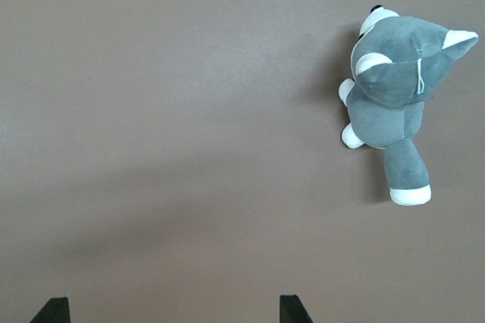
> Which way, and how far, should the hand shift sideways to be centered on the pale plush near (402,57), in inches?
right 10.2 in
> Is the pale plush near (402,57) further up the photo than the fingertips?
yes
